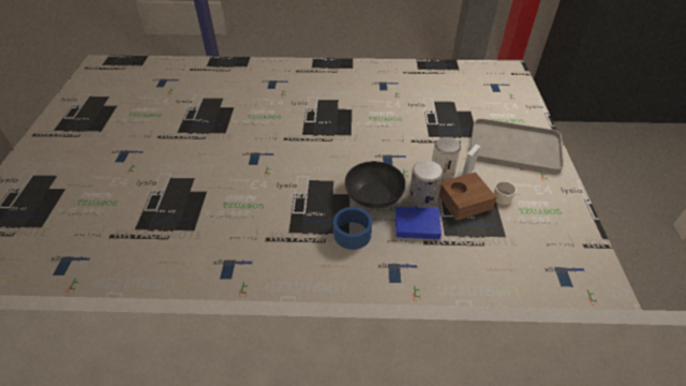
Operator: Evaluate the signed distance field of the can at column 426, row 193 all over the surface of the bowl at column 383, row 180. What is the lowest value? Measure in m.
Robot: About 0.010m
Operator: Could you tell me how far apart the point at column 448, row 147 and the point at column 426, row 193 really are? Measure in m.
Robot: About 0.134m
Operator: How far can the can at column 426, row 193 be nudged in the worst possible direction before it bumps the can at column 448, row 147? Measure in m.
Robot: About 0.029m
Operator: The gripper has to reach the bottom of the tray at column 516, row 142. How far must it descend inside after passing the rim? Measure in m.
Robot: About 0.018m
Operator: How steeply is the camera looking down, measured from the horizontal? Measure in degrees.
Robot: About 46°
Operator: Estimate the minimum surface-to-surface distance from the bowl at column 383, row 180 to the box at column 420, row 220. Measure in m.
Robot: About 0.009m
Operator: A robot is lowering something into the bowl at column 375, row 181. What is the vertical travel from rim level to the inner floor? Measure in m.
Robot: About 0.046m
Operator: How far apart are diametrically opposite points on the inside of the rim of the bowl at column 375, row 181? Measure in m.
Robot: About 0.150m
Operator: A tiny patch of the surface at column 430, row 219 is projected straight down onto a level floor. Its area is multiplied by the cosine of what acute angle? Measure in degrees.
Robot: About 0°
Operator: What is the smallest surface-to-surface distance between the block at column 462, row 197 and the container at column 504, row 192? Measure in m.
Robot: About 0.021m
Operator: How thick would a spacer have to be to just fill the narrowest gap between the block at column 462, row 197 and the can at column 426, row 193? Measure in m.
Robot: About 0.010m
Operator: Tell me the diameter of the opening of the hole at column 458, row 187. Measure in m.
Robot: About 0.040m
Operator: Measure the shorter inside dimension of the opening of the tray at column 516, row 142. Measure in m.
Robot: About 0.171m
